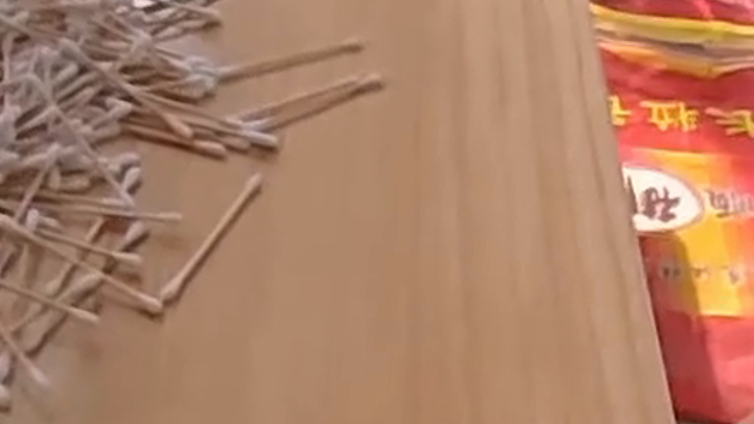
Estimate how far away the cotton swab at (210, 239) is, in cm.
46.3
